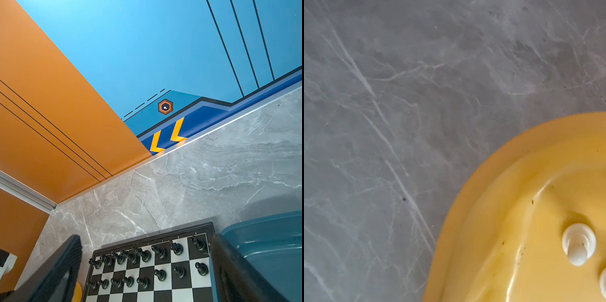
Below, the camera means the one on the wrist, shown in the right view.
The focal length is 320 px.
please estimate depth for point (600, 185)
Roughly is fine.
Its depth is about 13 centimetres.
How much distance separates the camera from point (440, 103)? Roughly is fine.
Estimated at 17 centimetres.
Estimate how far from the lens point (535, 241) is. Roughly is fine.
15 centimetres, roughly.
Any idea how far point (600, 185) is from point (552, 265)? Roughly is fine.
They're about 4 centimetres apart.
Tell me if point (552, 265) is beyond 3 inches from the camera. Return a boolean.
true
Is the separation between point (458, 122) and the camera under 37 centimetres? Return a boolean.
true
